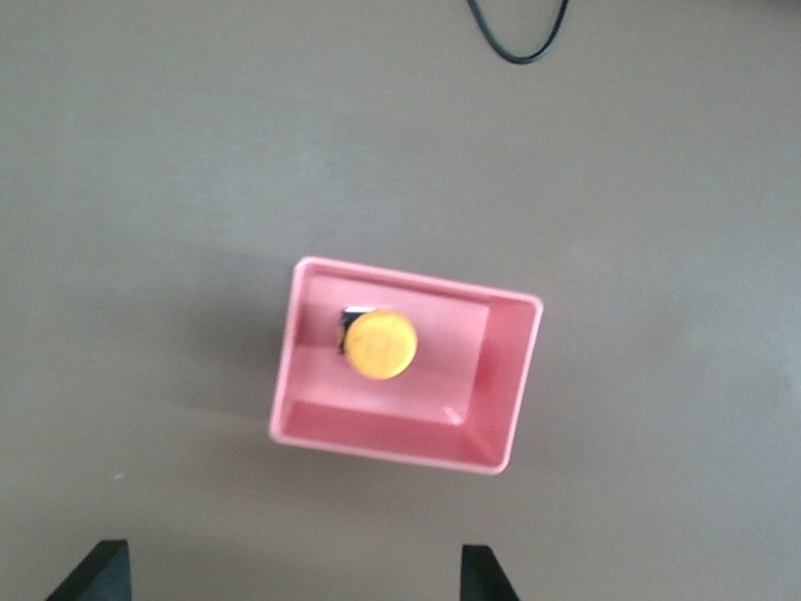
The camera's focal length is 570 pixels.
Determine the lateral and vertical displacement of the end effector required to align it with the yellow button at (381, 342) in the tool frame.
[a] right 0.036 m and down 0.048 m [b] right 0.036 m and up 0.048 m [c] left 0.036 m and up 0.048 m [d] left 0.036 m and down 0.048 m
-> [b] right 0.036 m and up 0.048 m
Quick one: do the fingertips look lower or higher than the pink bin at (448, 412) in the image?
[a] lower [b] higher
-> [a] lower
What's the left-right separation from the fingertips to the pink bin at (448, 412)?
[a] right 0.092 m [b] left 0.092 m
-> [a] right 0.092 m
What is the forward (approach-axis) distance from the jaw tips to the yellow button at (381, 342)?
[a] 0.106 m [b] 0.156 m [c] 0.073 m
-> [b] 0.156 m
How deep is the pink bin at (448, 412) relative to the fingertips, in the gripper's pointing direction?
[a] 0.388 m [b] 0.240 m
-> [b] 0.240 m
